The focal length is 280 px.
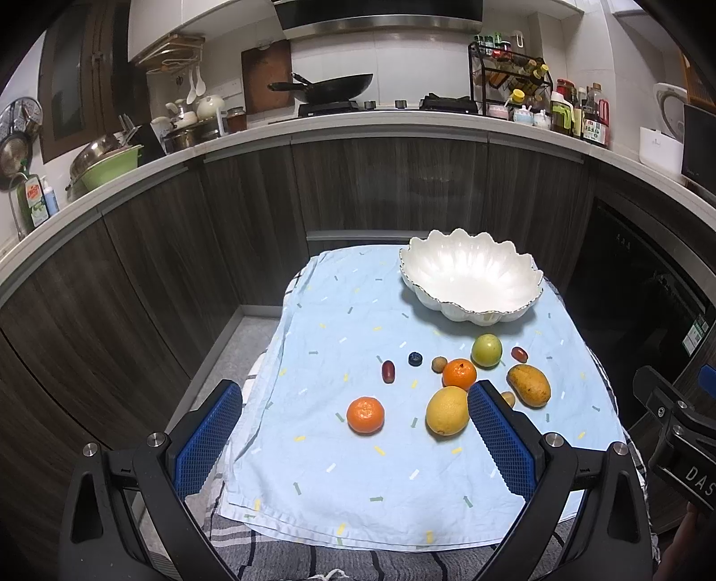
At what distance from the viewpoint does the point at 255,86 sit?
38.89 inches

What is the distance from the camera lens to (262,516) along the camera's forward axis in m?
0.223

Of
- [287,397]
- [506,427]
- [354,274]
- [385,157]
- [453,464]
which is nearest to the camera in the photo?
[506,427]

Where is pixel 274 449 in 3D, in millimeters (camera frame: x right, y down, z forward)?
(-99, 181, 298)

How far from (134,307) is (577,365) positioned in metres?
1.033

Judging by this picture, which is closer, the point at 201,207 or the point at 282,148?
the point at 282,148

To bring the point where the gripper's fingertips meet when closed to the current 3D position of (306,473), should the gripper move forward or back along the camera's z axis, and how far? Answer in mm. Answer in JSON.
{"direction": "forward", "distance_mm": 144}

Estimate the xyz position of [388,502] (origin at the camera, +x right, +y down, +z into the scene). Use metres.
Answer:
(0.037, 0.215, 0.240)

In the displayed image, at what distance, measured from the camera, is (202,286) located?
36.11 inches

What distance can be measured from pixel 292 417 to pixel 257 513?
0.140m

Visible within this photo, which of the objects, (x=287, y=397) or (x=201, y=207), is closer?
(x=287, y=397)

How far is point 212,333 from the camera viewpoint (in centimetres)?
100.4

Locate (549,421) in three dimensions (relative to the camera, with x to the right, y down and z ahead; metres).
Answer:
(0.268, 0.161, 0.282)

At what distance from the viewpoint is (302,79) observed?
2.284 ft

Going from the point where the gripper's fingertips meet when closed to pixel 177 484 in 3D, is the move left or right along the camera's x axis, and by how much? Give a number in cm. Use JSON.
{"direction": "left", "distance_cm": 5.0}

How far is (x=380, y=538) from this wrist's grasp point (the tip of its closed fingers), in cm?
22.5

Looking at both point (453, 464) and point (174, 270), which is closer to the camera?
point (453, 464)

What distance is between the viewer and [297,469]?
27.8cm

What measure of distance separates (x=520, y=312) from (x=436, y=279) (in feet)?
0.675

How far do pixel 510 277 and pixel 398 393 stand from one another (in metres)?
0.358

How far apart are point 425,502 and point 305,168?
2.837 feet

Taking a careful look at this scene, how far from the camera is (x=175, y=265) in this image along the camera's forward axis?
76.6 centimetres

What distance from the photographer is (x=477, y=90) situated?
87.8 centimetres

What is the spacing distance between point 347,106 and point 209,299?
35.14 inches

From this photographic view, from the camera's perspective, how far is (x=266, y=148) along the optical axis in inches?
29.08

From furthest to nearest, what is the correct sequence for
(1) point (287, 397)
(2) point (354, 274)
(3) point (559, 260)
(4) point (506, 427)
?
(3) point (559, 260) → (2) point (354, 274) → (1) point (287, 397) → (4) point (506, 427)

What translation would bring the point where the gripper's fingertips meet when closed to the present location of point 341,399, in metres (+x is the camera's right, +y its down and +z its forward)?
(-0.017, 0.094, 0.226)
